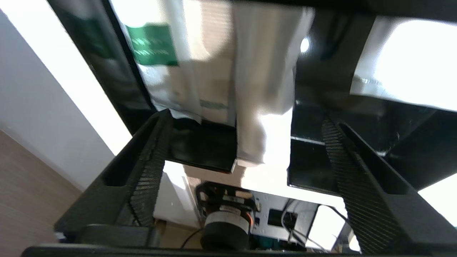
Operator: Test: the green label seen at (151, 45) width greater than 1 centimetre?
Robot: Yes.
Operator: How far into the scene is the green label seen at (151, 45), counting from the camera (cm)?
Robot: 14 centimetres.
